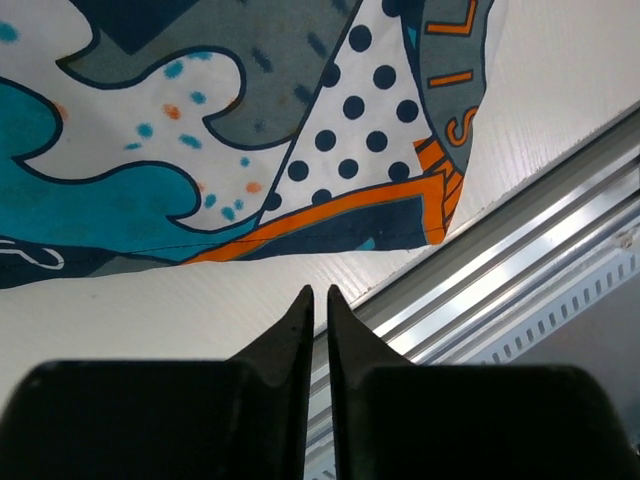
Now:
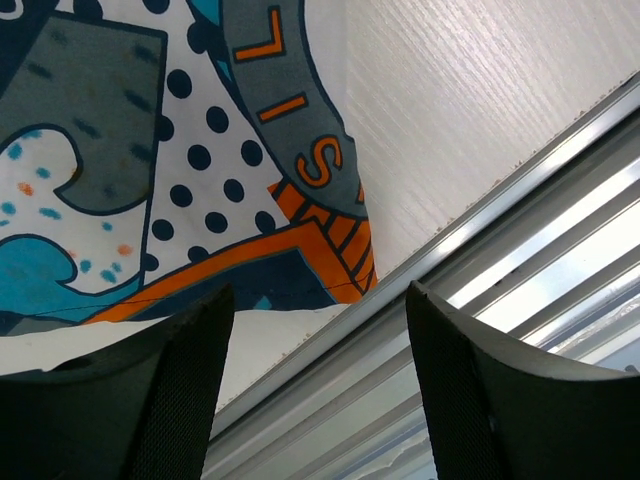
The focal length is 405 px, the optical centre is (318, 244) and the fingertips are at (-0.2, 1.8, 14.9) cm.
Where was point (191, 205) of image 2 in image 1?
[331, 150]
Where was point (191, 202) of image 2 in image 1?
[332, 147]
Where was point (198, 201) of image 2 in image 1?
[339, 147]
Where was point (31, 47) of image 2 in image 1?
out of view
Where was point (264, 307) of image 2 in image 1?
[367, 247]
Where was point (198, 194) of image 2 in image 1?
[341, 141]
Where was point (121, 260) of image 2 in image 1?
[246, 197]
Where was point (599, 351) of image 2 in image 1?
[549, 296]
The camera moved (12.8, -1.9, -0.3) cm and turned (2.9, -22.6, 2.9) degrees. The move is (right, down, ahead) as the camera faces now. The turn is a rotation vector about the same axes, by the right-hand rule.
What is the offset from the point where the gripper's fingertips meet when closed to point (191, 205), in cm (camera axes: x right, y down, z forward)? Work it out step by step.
In image 1: (331, 150)
Lens distortion: small
Without the rotation = (331, 150) rotated by (-2.9, 22.6, -2.9) degrees = (496, 159)
Disparity in x = 496 - 191 = 305 px
Pixels from centre = 496 - 318 = 178 px
Depth = (focal length × move right - pixels from centre × move ahead) / disparity = (405 × 12.8 - 178 × (-0.3)) / 305 = (5184 - (-53.4)) / 305 = 5237.4 / 305 = 17.2 cm
Right of the camera = (x - centre x) × depth / focal length = (191 - 318) × 17.2 / 405 = -5.4 cm
Down from the camera = (y - centre y) × depth / focal length = (205 - 244) × 17.2 / 405 = -1.7 cm
Offset = (right, down, depth) - fingertips = (-5.4, -1.7, 17.2) - (-0.2, 1.8, 14.9) = (-5.2, -3.5, 2.3) cm
Would closing now pinch that exact spot? no
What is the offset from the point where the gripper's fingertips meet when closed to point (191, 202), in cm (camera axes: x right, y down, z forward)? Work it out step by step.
In image 1: (332, 147)
Lens distortion: small
Without the rotation = (332, 147) rotated by (-2.9, 22.6, -2.9) degrees = (497, 156)
Disparity in x = 497 - 191 = 306 px
Pixels from centre = 497 - 318 = 179 px
Depth = (focal length × move right - pixels from centre × move ahead) / disparity = (405 × 12.8 - 179 × (-0.3)) / 306 = (5184 - (-53.7)) / 306 = 5237.7 / 306 = 17.1 cm
Right of the camera = (x - centre x) × depth / focal length = (191 - 318) × 17.1 / 405 = -5.4 cm
Down from the camera = (y - centre y) × depth / focal length = (202 - 244) × 17.1 / 405 = -1.8 cm
Offset = (right, down, depth) - fingertips = (-5.4, -1.8, 17.1) - (-0.2, 1.8, 14.9) = (-5.2, -3.6, 2.2) cm
Would closing now pinch that exact spot? no
